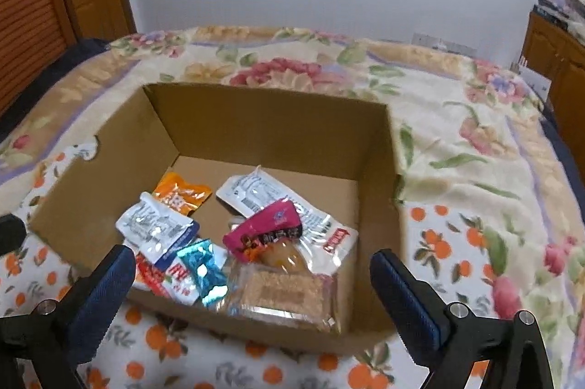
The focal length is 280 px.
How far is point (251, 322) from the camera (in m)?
0.148
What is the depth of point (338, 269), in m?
0.280
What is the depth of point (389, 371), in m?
0.195
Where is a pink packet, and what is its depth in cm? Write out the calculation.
Location: (276, 222)
Edge pixels: (230, 250), (297, 213)
Span in the image = √((297 - 230)² + (250 - 213)²) = 77 px
Actual span ≈ 7.6 cm
Depth = focal length · actual span / span in the image = 280 · 7.6 / 77 = 27.6 cm
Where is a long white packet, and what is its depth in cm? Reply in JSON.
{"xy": [327, 240], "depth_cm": 30.0}
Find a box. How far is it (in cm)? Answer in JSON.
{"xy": [330, 148], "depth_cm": 33.8}
